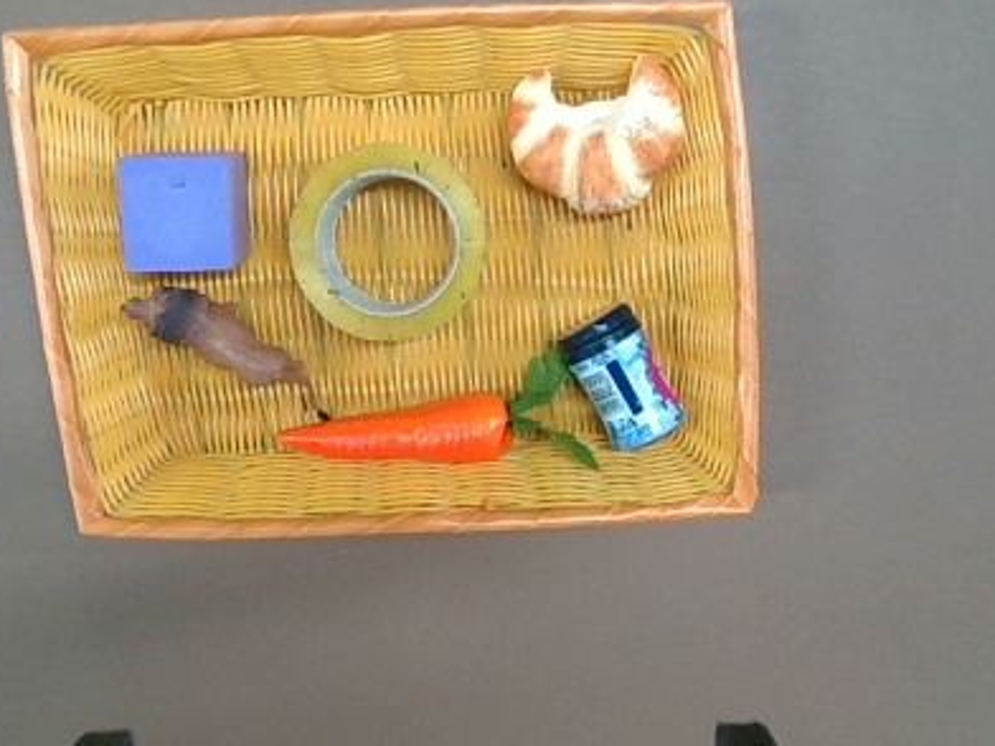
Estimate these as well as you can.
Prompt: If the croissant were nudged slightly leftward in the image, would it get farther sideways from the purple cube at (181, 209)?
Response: no

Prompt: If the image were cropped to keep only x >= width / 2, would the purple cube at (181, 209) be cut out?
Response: yes

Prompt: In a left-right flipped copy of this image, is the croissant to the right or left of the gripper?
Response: left

